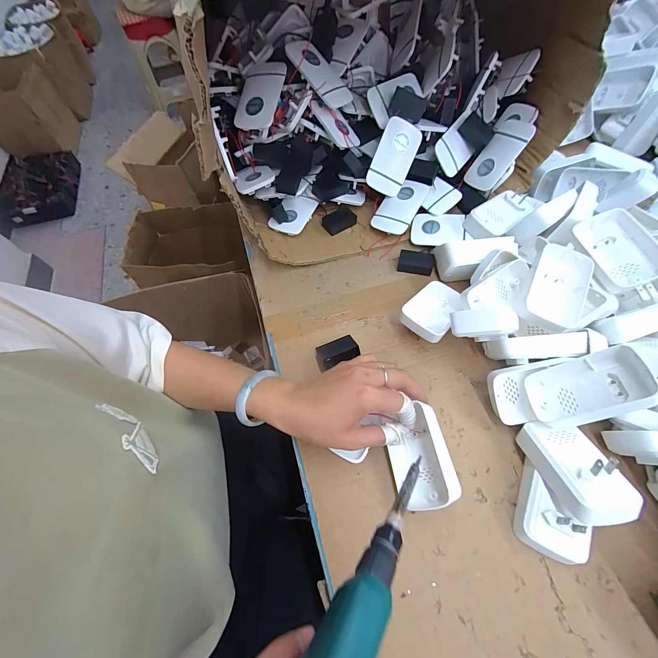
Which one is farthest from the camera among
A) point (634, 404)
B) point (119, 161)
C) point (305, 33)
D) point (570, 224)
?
point (119, 161)

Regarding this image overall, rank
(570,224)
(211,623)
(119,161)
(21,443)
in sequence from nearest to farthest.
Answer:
(21,443)
(211,623)
(570,224)
(119,161)

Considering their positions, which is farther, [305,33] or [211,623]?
[305,33]

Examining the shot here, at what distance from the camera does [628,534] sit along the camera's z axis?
0.29 m

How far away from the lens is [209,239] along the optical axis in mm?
1272

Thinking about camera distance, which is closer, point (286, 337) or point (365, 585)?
point (365, 585)

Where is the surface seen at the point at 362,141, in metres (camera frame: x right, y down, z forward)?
(0.053, -0.296, 0.479)

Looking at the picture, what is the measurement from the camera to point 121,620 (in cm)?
19.4

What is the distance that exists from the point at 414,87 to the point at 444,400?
18.07 inches

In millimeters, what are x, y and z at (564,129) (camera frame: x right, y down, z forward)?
(334, -283, 431)

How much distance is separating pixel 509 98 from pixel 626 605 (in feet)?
2.06

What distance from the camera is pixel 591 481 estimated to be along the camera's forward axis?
0.854 feet

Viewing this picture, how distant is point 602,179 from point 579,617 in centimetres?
55.5

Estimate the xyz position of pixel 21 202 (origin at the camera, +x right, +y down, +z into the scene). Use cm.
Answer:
(-157.3, -65.0, 155.2)

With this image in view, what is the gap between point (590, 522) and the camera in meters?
0.25

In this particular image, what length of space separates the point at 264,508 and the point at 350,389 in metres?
0.30

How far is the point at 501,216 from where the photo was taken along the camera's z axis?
42.9cm

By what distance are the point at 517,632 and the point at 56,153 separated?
267.1 cm

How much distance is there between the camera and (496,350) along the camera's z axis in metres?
0.35

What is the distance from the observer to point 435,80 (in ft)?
1.46

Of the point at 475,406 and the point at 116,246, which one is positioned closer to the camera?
the point at 475,406

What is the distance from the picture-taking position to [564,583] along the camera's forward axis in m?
0.27

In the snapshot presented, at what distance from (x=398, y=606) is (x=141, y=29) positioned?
2603mm
